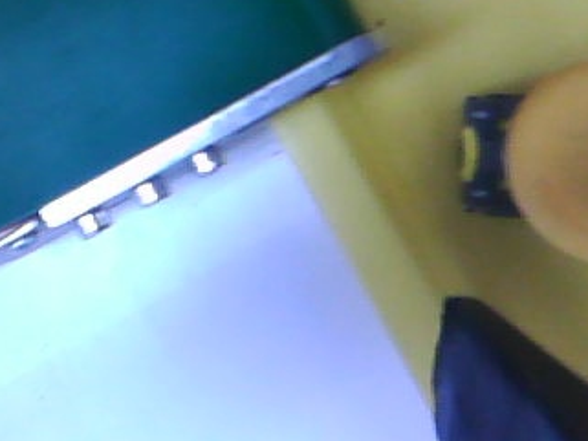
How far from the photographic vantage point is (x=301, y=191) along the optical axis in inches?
9.95

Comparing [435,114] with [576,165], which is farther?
[435,114]

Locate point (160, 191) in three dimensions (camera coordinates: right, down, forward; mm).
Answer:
(-28, -6, 191)

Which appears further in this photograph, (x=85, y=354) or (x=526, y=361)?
(x=85, y=354)

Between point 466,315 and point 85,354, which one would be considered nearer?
point 466,315

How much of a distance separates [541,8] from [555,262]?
0.223ft

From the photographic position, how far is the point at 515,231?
0.253 meters

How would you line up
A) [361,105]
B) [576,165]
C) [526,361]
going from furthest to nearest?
1. [361,105]
2. [576,165]
3. [526,361]

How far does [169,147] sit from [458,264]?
10.2 cm

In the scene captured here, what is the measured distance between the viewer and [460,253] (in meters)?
0.252

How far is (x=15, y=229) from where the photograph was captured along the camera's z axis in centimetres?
18.4

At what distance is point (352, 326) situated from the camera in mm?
255

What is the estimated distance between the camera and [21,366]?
10.11 inches

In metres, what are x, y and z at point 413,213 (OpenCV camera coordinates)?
(0.032, -0.002, 0.248)

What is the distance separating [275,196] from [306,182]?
0.032 metres

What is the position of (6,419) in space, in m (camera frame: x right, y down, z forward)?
(-0.082, 0.057, 0.258)

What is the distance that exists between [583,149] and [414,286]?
6.2 cm

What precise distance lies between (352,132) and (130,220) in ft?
0.223

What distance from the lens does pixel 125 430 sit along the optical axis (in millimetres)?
258

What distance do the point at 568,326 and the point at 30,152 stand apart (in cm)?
15.2

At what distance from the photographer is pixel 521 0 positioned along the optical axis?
0.247m

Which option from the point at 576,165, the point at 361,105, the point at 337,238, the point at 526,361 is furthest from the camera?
the point at 361,105

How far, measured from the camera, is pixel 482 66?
9.79 inches
